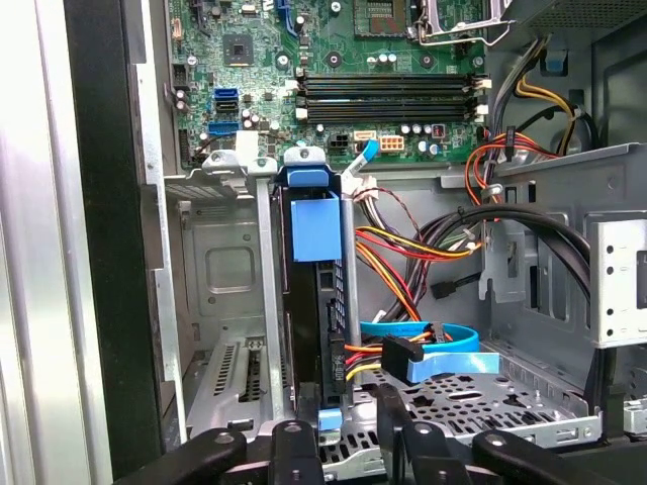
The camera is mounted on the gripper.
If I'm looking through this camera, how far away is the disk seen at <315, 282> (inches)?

7.0 inches.

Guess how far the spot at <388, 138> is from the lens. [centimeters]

It's 31.0 centimeters away.

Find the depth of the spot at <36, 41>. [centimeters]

Roughly 29.4 centimeters from the viewpoint.

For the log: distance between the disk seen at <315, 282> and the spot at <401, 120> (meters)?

~0.188 meters

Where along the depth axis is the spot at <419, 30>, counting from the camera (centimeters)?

31.3 centimeters from the camera.

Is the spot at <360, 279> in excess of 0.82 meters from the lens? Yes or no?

no

